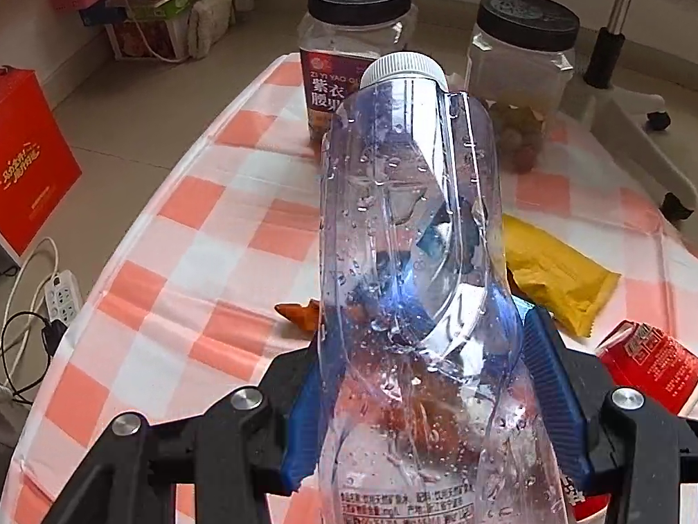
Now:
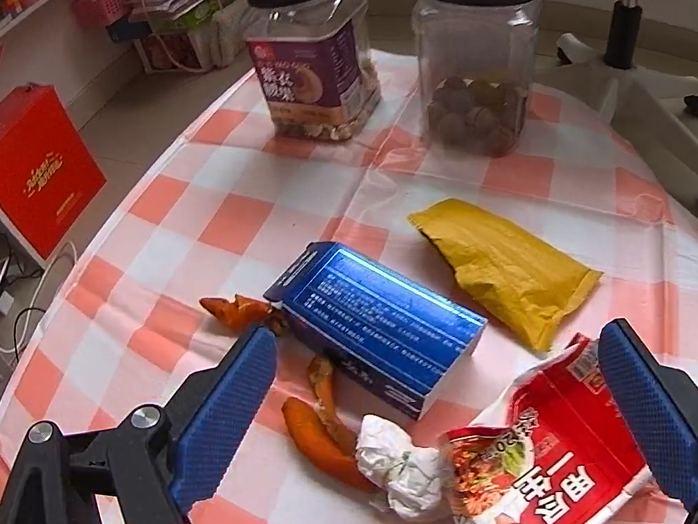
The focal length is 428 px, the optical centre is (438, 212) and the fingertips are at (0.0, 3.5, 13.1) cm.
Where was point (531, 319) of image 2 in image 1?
[574, 312]
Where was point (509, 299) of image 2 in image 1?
[556, 296]
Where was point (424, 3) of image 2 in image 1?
[482, 38]
